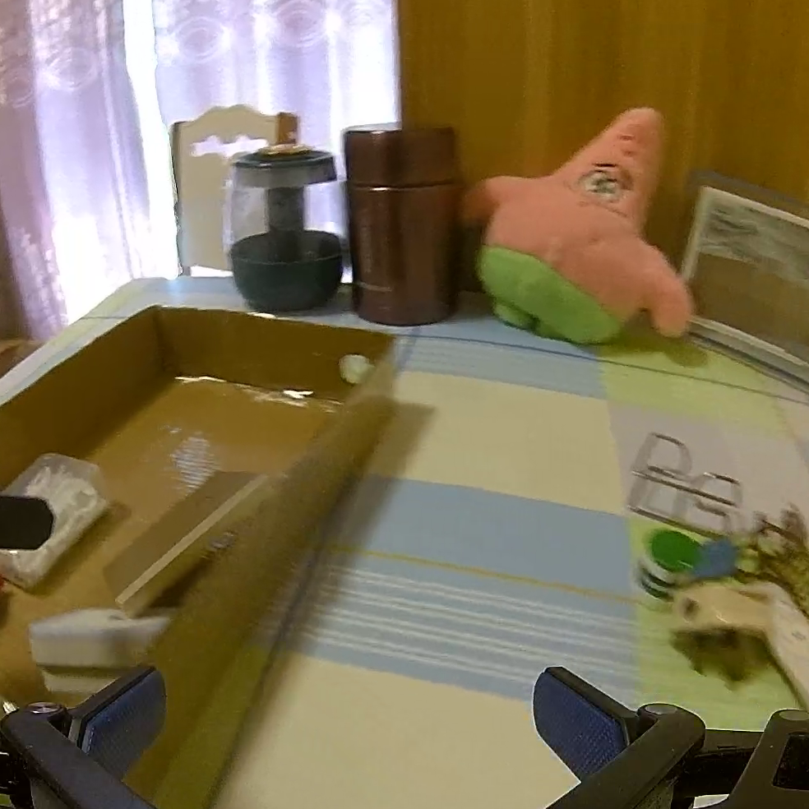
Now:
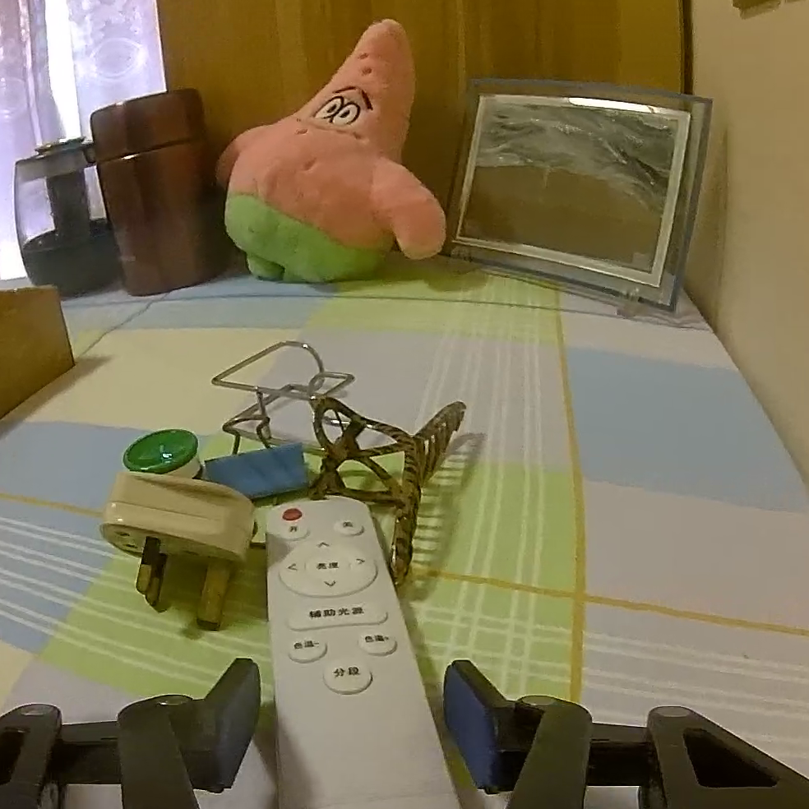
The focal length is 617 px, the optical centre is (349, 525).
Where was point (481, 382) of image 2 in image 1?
[769, 474]
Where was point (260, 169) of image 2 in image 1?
[549, 235]
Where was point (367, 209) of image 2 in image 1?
[638, 290]
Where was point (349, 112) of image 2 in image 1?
[612, 189]
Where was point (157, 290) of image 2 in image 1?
[400, 322]
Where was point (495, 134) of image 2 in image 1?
[716, 227]
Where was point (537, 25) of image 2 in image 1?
[751, 130]
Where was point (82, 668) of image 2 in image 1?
hidden
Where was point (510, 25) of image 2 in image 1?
[730, 126]
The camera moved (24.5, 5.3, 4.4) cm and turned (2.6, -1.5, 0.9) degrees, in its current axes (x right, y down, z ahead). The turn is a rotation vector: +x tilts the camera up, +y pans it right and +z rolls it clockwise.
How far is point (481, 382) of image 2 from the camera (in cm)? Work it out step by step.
Same point in image 1: (769, 474)
Lens distortion: too large to triangulate
Depth by eye ≈ 32.4 cm
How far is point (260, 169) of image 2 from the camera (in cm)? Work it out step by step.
Same point in image 1: (549, 235)
Lens distortion: too large to triangulate
Depth by eye ≈ 42.5 cm
